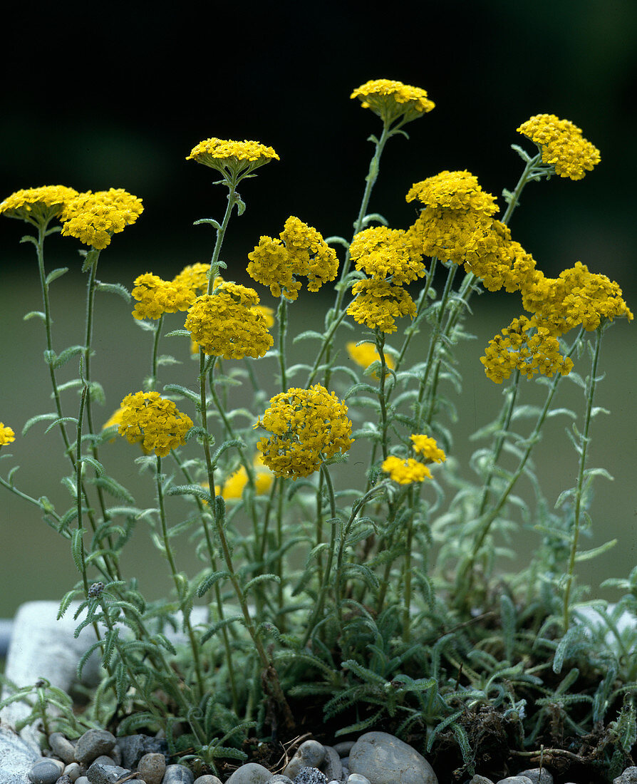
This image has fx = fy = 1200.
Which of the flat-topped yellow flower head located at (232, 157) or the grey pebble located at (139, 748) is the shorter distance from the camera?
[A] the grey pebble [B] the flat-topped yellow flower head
B
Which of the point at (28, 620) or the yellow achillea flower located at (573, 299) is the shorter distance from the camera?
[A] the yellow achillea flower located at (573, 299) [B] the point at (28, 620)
A
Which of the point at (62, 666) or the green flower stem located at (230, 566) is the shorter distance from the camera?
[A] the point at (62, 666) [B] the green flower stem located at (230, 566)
B
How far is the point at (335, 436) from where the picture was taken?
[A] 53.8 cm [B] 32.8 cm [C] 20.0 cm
A
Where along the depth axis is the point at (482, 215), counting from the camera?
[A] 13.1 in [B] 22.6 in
B
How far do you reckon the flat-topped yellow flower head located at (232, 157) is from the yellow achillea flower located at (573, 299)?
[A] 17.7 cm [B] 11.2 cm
A
